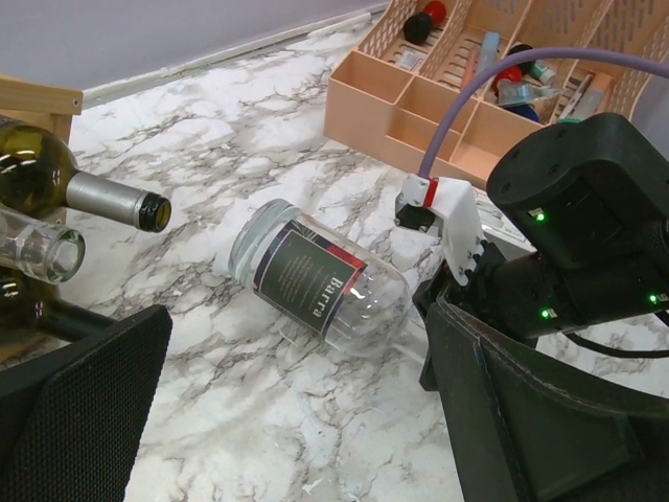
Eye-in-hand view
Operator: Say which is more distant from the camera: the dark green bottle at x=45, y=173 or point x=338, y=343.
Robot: Point x=338, y=343, I'd say.
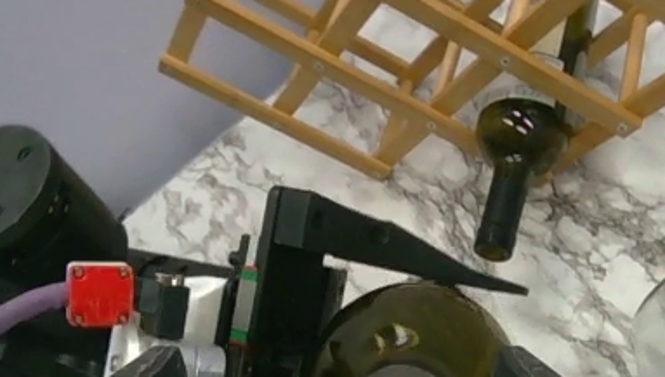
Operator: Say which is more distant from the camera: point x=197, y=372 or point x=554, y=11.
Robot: Point x=554, y=11, I'd say.
